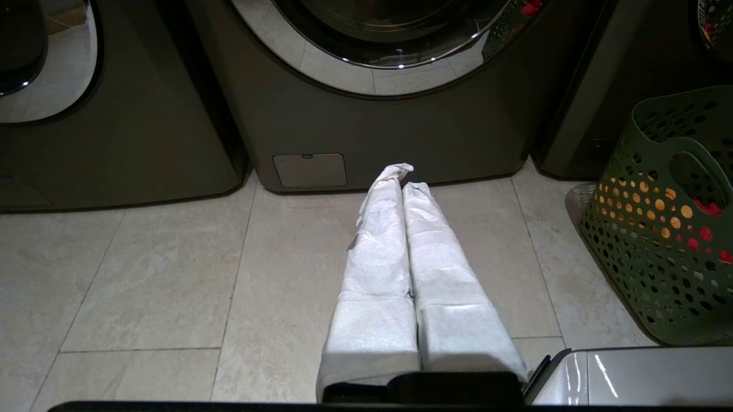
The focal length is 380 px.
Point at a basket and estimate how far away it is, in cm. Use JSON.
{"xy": [657, 219], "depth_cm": 60.0}
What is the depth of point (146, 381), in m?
0.69
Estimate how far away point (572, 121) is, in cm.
80.3
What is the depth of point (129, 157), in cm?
81.4
